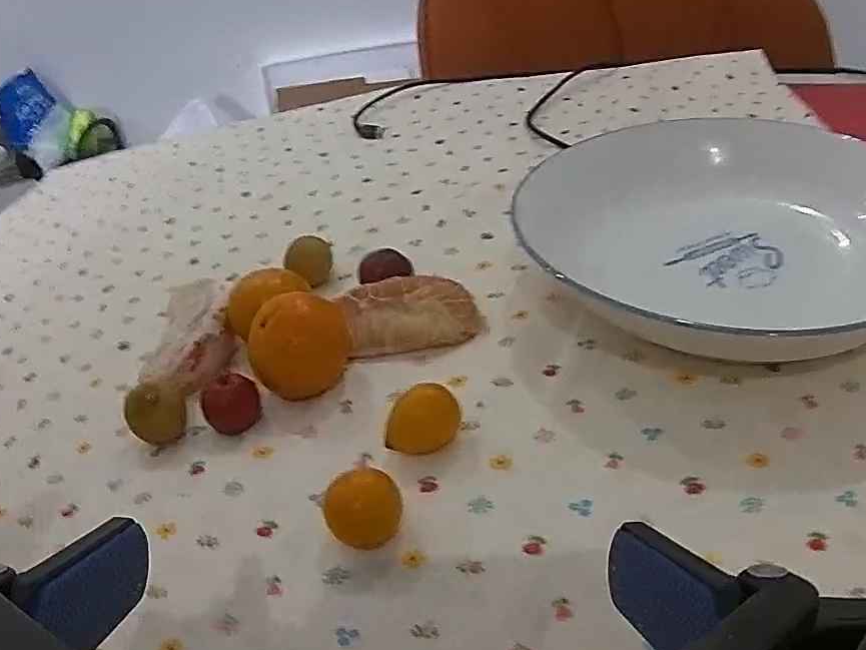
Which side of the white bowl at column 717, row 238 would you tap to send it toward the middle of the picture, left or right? right
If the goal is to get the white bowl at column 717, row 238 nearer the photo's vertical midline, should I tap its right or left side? right
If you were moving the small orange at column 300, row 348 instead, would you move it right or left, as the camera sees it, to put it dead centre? right
